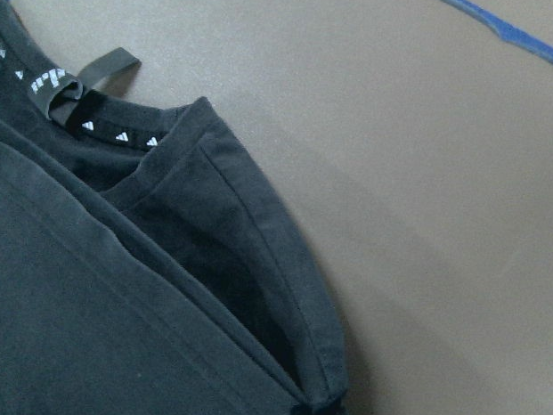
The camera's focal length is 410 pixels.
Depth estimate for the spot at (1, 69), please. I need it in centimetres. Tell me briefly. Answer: Close to 24.3 cm.
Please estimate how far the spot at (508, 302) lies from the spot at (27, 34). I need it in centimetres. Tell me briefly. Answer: Straight line: 29.7 cm.
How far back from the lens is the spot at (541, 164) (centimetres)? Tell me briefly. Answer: I'd say 19.2 cm.
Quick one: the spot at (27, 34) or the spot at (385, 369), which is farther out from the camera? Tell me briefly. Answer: It's the spot at (27, 34).
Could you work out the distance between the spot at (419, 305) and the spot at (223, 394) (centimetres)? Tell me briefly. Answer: Around 9.7 cm.
